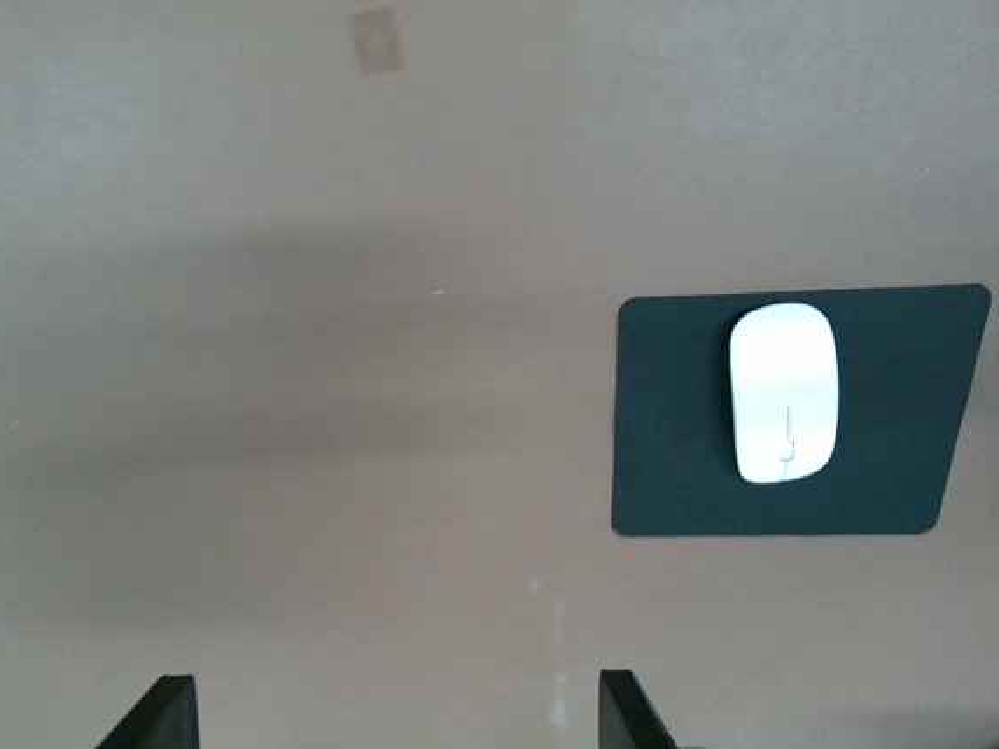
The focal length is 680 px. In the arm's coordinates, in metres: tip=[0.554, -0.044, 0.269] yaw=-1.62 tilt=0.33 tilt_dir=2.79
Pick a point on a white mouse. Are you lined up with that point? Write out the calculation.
White mouse: pixel (782, 342)
Where the gripper would land: (470, 351)
Error right in the picture: about 0.177 m
Error up in the picture: about 0.011 m
Picture right, in the arm's axes = (cos(yaw), sin(yaw)) = (cos(-1.62), sin(-1.62)) = (-0.049, -0.999)
Picture up, in the arm's axes = (-sin(yaw), cos(yaw)) = (0.999, -0.049)
Move = error right * picture right + error up * picture up = 0.177 * (-0.049, -0.999) + 0.011 * (0.999, -0.049) = (0.002, -0.177) m
New position = tip + move = (0.554, -0.044) + (0.002, -0.177) = (0.556, -0.221) m
Distance to move = sqrt(0.002^2 + (-0.177)^2) = 0.177 m
Lined up (within 0.02 m)? 0.177 >= 0.02, so no
